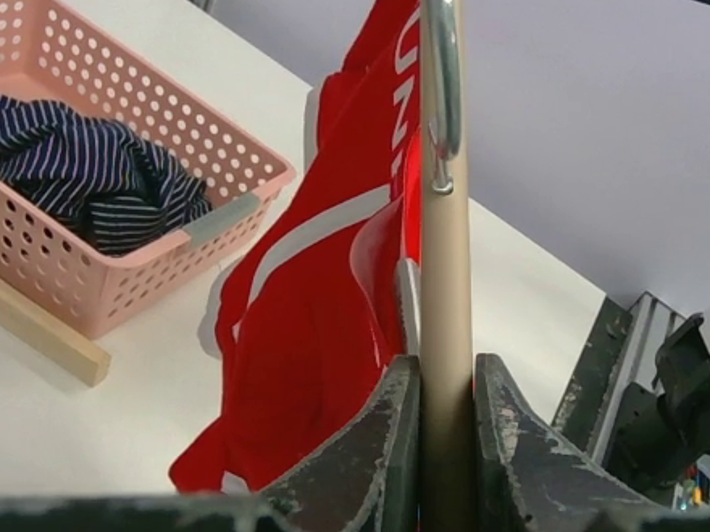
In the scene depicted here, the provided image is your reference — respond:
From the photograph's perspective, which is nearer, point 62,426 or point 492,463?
point 492,463

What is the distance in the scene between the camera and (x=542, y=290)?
77.4 cm

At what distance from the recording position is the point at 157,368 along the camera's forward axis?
1.650 feet

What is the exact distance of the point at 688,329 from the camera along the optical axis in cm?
55.4

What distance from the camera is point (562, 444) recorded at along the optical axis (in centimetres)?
9.1

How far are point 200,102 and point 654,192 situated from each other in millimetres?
531

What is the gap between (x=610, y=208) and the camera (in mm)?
845

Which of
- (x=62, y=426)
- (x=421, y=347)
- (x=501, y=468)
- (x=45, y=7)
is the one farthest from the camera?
(x=45, y=7)

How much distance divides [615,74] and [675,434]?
1.430ft

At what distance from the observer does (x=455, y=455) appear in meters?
0.118

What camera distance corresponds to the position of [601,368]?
0.704 metres

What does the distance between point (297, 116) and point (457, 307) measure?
740mm

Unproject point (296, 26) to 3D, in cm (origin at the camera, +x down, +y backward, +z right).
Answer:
(-32.2, -96.2, -7.5)

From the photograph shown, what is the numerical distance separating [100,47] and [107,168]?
189 mm

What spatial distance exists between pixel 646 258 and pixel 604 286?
0.068 m

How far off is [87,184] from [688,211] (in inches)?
25.72

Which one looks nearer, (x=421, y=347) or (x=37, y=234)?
(x=421, y=347)

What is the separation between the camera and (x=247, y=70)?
34.57 inches

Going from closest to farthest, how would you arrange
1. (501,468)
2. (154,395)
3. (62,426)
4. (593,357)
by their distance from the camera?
1. (501,468)
2. (62,426)
3. (154,395)
4. (593,357)

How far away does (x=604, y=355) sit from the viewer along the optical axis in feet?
2.392

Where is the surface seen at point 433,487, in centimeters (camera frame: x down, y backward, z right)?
(3.7, -11.5, 1.3)

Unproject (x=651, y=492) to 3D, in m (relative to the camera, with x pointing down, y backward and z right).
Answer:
(0.198, -0.571, 0.257)

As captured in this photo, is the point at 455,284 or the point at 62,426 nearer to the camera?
the point at 455,284
